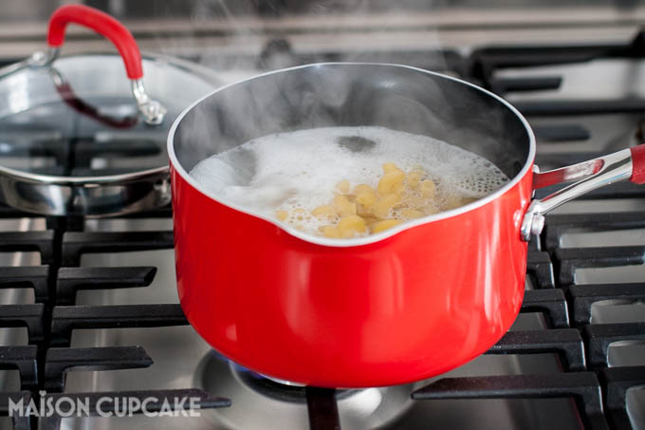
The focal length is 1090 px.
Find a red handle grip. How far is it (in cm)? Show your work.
Position in the image: (100, 28)
Edges: (54, 11), (140, 55)
Size in pixels = √((140 − 54)² + (55 − 11)²) = 97 px
Physical size ≈ 6.0 cm
Distance = focal length × physical size ÷ size in pixels = 1090 × 6.0 ÷ 97 = 67.4 cm
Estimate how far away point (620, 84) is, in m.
0.82
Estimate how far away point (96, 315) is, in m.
0.57
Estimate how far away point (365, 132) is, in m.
0.65
